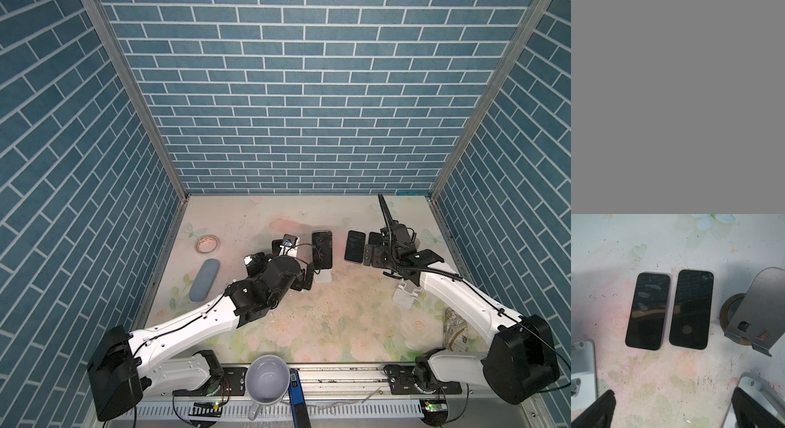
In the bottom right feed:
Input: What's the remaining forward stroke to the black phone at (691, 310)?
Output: approx. 15.9 cm
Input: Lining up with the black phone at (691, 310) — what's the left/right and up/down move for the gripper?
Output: right 4.1 cm, up 0.6 cm
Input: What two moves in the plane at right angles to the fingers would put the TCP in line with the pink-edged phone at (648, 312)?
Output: left 4.4 cm, up 0.2 cm
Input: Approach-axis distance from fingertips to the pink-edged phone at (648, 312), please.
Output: approx. 16.3 cm
